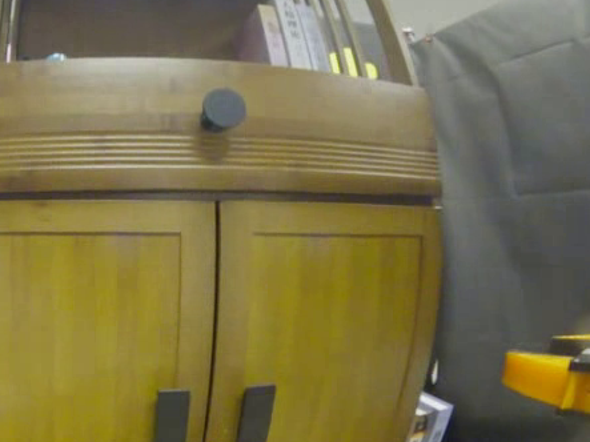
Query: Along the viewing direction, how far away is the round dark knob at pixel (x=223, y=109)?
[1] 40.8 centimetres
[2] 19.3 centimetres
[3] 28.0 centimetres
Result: [1]
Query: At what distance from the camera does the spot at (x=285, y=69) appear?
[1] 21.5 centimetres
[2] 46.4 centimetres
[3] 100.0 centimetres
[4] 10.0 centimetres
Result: [2]
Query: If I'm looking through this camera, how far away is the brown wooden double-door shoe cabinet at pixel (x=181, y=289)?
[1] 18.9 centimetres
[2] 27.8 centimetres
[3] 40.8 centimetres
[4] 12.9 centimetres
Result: [3]
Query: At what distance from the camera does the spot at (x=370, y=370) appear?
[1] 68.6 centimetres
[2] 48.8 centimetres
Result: [2]
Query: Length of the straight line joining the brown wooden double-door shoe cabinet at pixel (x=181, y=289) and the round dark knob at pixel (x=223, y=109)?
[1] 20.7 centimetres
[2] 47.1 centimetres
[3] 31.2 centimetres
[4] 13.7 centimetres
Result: [1]
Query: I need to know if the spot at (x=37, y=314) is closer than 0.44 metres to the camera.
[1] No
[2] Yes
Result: [2]
